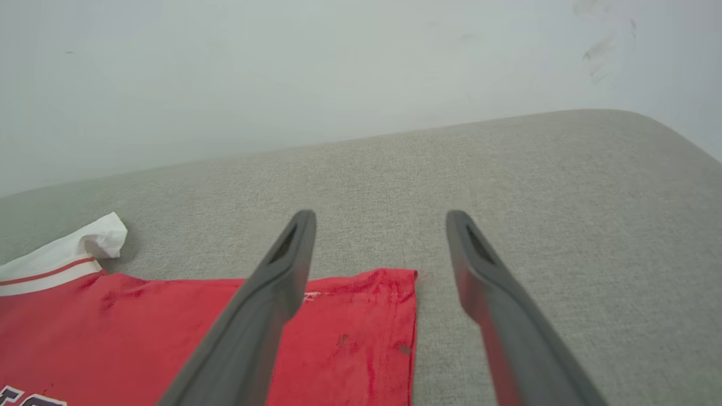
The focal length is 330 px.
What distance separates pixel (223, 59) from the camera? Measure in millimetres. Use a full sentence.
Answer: The distance between the lens and pixel (223, 59) is 551 millimetres.
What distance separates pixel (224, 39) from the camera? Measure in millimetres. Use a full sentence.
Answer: The distance between the lens and pixel (224, 39) is 531 millimetres.
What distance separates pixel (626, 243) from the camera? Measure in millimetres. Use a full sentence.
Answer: The distance between the lens and pixel (626, 243) is 230 millimetres.
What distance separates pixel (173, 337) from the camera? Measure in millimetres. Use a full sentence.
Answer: The distance between the lens and pixel (173, 337) is 232 millimetres.
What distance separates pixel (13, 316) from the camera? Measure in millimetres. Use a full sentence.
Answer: The distance between the lens and pixel (13, 316) is 278 millimetres.
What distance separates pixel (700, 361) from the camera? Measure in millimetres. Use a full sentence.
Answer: The distance between the lens and pixel (700, 361) is 165 millimetres.
